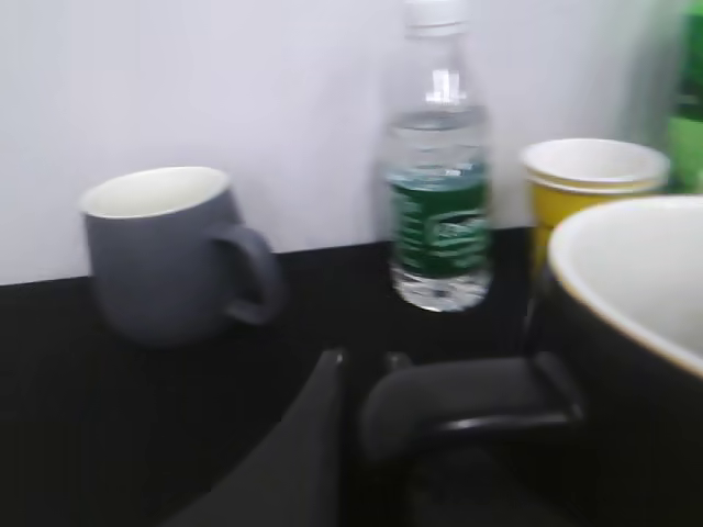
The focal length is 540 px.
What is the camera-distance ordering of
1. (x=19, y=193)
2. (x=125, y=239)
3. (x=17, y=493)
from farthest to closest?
(x=19, y=193)
(x=125, y=239)
(x=17, y=493)

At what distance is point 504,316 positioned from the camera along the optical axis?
0.30 meters

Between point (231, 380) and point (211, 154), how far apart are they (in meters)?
0.16

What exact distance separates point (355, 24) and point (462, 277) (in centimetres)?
16.9

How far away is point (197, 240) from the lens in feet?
0.92

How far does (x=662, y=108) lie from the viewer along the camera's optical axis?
0.39 metres

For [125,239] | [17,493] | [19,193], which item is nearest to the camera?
[17,493]

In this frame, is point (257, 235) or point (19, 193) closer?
point (257, 235)

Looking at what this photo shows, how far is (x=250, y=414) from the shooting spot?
0.25 metres

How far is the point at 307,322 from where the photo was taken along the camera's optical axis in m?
0.31

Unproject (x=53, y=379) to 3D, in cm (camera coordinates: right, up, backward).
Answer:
(-15.5, -7.0, -28.4)

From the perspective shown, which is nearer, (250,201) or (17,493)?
(17,493)

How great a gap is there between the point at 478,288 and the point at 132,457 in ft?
0.66

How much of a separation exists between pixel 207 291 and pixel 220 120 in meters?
0.12

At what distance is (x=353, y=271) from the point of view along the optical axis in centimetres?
36.2

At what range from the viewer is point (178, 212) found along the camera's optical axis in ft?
0.89

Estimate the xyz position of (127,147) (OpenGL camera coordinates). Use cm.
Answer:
(-14.5, 6.3, -35.2)

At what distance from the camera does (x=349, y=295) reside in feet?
1.10

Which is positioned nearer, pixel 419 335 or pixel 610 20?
pixel 419 335

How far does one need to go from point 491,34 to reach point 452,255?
15.6 centimetres

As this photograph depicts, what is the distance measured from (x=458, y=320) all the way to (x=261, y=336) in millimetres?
111

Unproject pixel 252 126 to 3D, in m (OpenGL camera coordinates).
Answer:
(-0.065, 0.078, -0.354)

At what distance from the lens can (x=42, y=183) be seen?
35.6 cm
